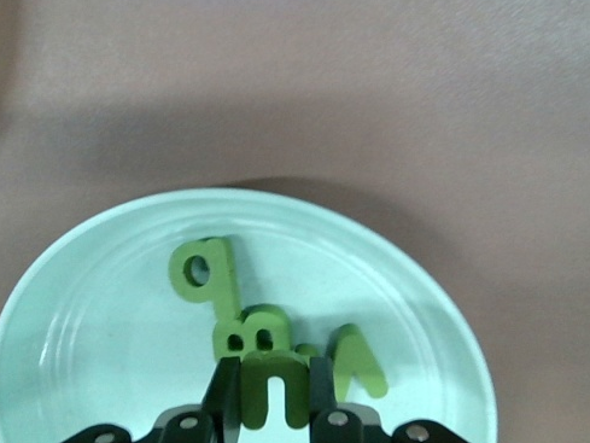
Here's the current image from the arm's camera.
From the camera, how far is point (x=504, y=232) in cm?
18 centimeters
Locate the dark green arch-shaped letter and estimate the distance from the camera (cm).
(x=275, y=369), 15 centimeters
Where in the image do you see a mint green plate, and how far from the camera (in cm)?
(x=98, y=330), 20 centimeters
